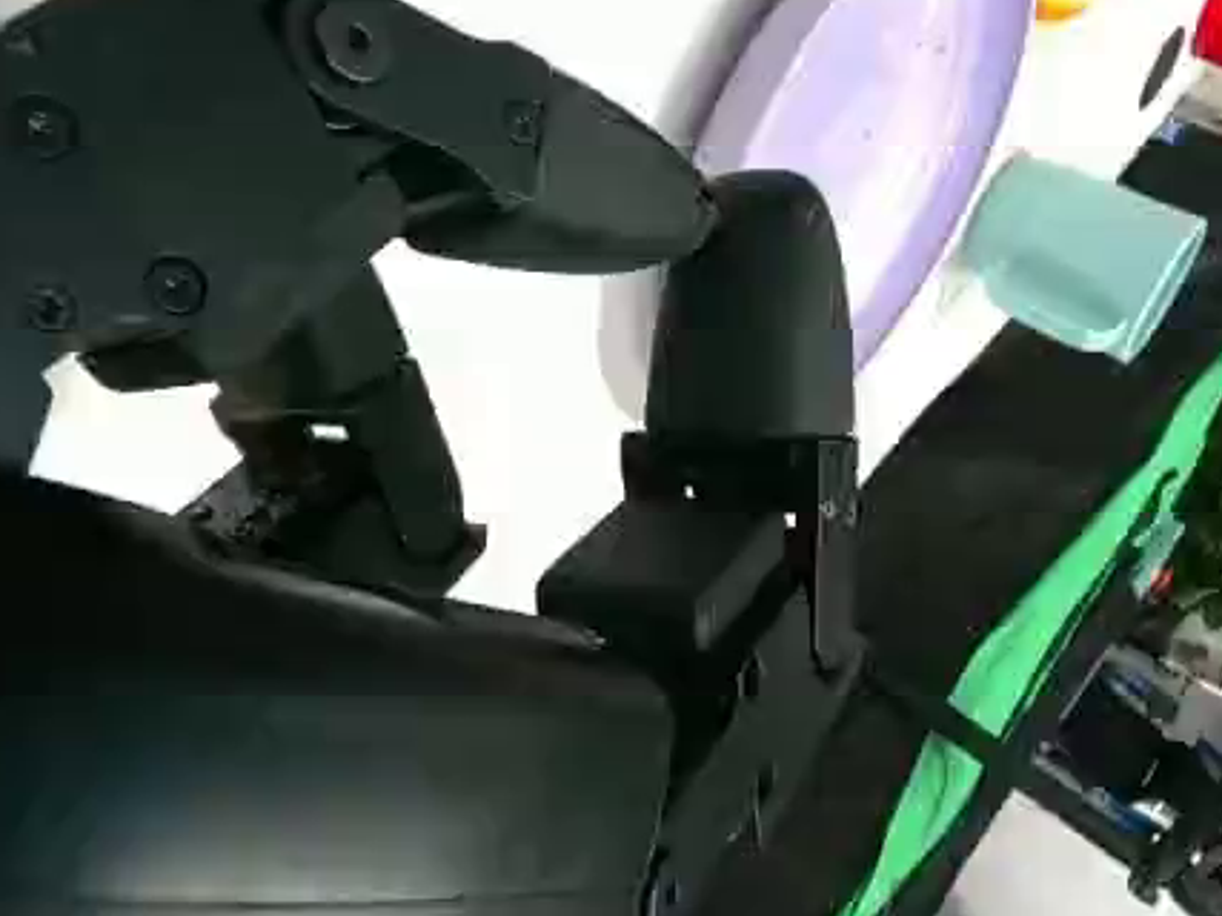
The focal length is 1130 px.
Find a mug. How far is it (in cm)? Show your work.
Pixel: (1080, 250)
Opposite edges: (1042, 332), (1107, 182)
Size in the image = √((1107 - 1042)² + (332 - 182)²) = 163 px
Actual size ≈ 8.2 cm
Distance = focal length × actual size / size in the image = 1130 × 8.2 / 163 = 56.8 cm
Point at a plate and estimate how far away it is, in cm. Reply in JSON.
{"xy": [880, 61], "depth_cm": 36.3}
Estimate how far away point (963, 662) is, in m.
0.942
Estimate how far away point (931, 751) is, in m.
0.937
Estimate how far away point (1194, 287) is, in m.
1.073
